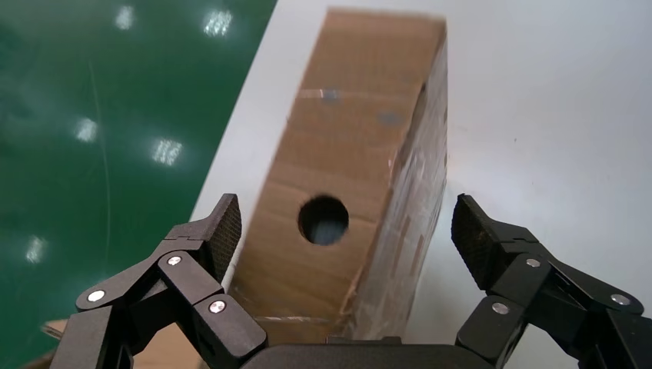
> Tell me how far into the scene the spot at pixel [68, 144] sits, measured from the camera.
0.46 metres
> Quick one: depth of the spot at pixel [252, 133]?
0.40 metres
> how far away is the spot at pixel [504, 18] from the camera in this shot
0.36 metres
